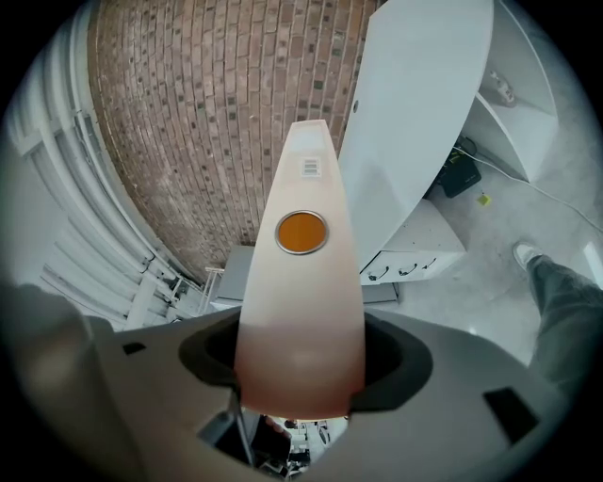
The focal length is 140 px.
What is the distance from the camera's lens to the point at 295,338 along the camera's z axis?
3.11 inches

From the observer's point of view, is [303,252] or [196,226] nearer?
[303,252]

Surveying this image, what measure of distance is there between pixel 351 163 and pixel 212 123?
755 millimetres

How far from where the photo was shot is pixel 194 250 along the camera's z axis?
1442mm

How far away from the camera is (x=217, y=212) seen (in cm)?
103.6

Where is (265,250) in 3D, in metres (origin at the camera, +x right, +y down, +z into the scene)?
(-0.028, 0.009, 0.107)

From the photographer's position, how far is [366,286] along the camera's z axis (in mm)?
1086

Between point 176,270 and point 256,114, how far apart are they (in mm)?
2424

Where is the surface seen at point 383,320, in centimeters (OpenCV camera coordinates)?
(5.1, 5.0, 7.3)

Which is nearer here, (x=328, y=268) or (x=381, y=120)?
(x=328, y=268)

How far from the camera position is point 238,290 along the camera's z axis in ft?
3.215

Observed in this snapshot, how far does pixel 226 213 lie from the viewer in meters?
1.045

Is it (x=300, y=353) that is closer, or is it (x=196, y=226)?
(x=300, y=353)

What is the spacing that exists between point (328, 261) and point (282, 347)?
66 millimetres

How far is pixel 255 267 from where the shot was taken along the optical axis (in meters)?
0.102

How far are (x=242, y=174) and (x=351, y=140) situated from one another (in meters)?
0.653

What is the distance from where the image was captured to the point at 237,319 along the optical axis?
90mm

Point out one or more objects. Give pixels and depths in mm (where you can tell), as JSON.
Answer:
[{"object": "board", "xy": [302, 283], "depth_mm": 96}, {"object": "orange round sticker", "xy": [302, 233]}]
